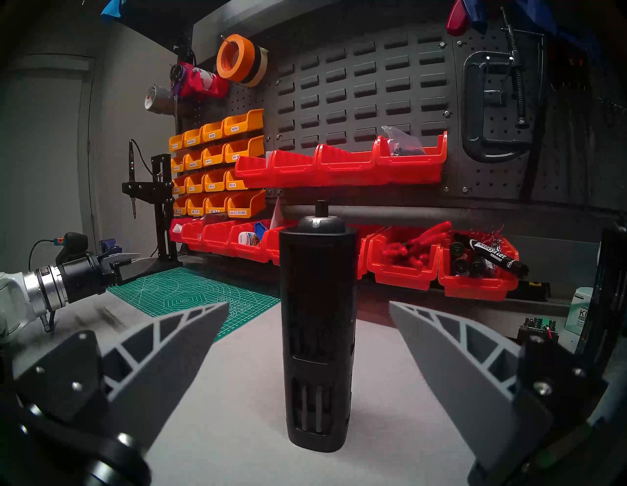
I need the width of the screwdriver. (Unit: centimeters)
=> About 5.6 cm
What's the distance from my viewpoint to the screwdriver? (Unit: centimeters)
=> About 17.1 cm
